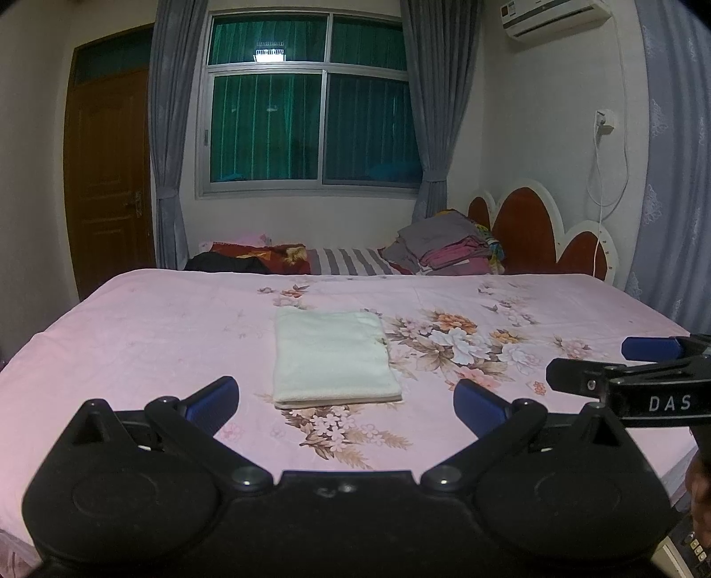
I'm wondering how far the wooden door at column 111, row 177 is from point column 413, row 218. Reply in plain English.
Roughly 2.23 m in a straight line.
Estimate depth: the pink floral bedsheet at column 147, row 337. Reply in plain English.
Its depth is about 0.53 m.
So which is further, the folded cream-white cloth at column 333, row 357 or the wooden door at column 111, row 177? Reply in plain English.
The more distant is the wooden door.
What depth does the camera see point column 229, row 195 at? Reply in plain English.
I'd say 2.03 m.
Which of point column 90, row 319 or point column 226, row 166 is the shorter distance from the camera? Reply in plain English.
Point column 90, row 319.
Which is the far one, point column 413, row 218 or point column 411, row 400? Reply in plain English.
That would be point column 413, row 218.
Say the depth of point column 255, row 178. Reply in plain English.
Roughly 2.07 m from the viewpoint.
